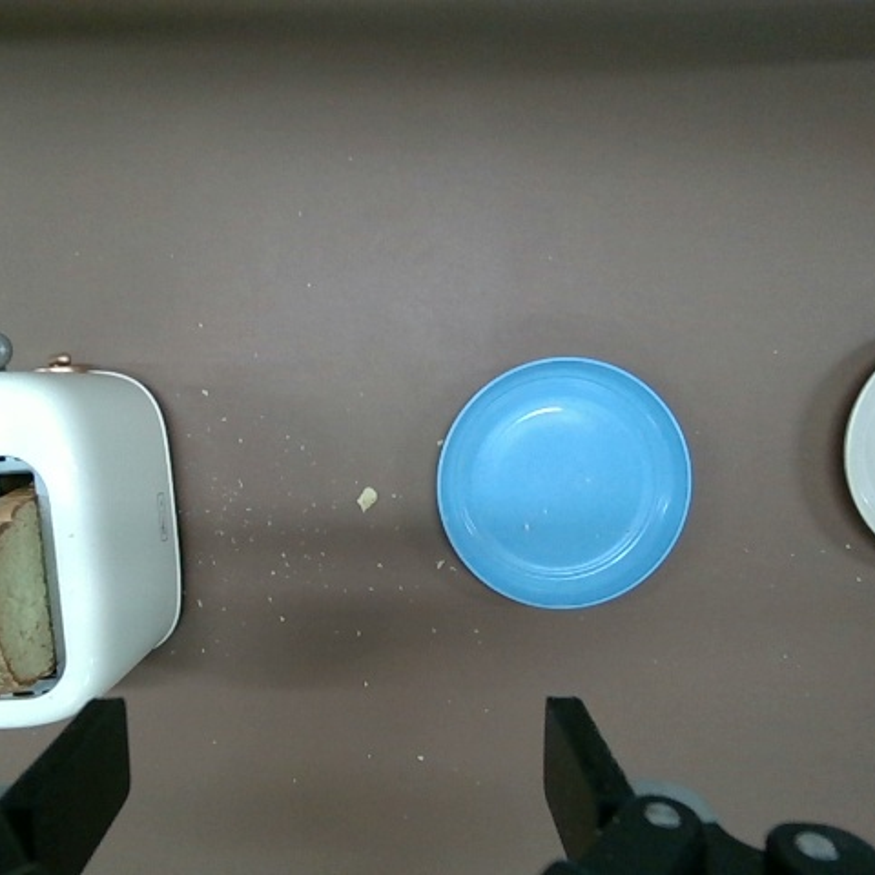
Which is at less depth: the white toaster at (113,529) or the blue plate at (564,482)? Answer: white toaster
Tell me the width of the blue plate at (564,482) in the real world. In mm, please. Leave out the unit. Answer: 201
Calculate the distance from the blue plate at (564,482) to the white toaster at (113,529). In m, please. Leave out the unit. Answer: 0.339
